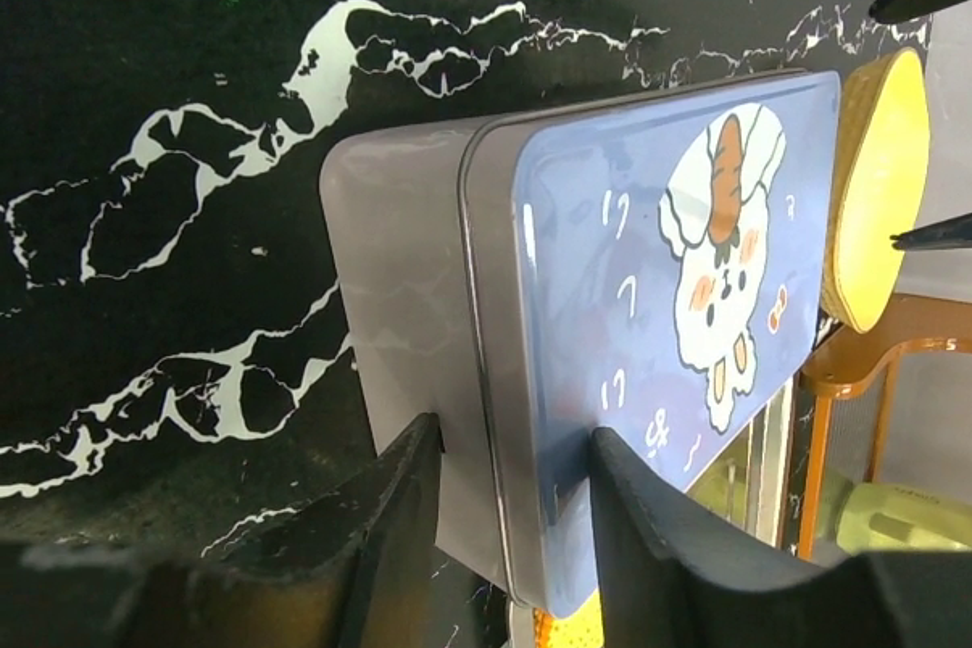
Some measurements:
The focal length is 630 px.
Need depth of the yellow panda bowl at <887, 184> from the camera. I need it in inches.
16.4
Quick one: is the yellow panda bowl at <887, 184> leftward of the tool tip? True or false?
false
